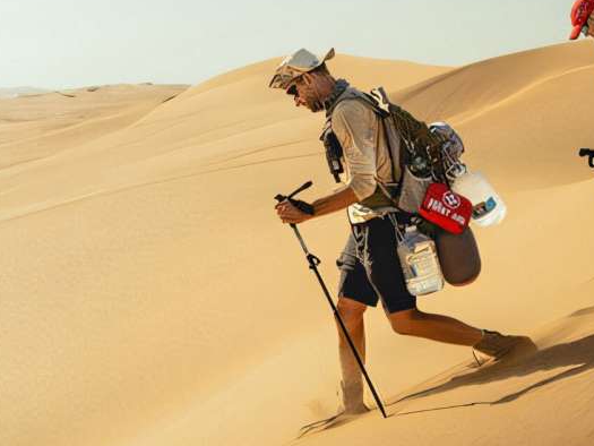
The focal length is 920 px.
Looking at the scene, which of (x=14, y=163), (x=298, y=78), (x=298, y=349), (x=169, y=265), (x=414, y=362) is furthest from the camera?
(x=14, y=163)

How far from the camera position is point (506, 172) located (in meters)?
11.9

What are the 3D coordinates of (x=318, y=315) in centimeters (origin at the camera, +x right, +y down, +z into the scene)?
(18, 77, 767)

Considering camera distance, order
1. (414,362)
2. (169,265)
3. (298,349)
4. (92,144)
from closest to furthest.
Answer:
(414,362)
(298,349)
(169,265)
(92,144)

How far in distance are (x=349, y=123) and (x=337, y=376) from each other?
225 cm

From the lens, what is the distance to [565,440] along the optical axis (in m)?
3.34

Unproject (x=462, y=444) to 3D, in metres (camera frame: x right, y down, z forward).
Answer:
(0.64, 0.86, 3.57)

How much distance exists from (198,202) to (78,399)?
4.33 meters

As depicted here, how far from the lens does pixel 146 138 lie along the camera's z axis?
22.0 metres

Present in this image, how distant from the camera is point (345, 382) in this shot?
460cm

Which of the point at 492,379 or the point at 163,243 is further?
the point at 163,243

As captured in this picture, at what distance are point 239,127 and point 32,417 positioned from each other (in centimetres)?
1429

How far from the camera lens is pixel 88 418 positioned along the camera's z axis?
6859 millimetres

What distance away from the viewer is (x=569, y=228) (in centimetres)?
745

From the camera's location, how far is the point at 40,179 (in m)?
18.1

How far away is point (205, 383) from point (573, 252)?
2.91 m

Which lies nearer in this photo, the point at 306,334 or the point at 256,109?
the point at 306,334

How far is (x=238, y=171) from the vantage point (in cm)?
1249

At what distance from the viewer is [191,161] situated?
14411 millimetres

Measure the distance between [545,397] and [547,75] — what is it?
56.0ft

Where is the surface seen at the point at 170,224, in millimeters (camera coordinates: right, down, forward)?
(-1420, 17, 10450)

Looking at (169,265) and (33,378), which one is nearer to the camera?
(33,378)

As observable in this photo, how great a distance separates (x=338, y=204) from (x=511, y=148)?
928cm
